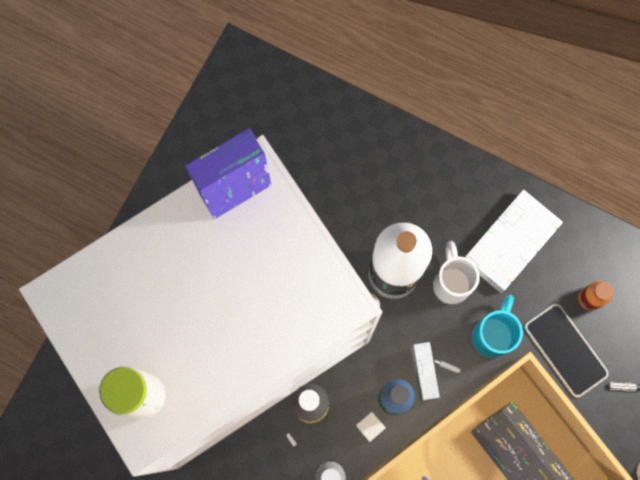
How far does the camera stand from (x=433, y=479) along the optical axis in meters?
1.803

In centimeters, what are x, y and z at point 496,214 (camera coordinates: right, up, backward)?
(31.5, 4.6, -189.2)

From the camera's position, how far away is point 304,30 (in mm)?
2836

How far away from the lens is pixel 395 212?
74.56 inches

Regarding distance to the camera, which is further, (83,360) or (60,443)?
(60,443)

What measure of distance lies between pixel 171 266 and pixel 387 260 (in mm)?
355

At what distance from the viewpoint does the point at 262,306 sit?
1426 mm

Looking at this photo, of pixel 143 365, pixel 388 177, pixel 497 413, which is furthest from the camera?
pixel 388 177

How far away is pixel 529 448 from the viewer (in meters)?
1.729

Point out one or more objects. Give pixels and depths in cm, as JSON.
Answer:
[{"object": "box", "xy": [513, 241], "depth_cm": 184.4}, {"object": "mug", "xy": [455, 277], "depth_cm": 186.7}]

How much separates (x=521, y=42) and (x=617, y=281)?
3.711 feet

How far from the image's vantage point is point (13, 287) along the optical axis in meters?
2.707

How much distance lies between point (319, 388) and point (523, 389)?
1.248 ft

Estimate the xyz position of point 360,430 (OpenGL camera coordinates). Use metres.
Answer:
(0.068, -0.321, -1.787)

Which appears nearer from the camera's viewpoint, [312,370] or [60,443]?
[312,370]

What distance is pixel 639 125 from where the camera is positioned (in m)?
2.782

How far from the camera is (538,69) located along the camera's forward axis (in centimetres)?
281.3

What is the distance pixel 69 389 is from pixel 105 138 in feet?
3.572
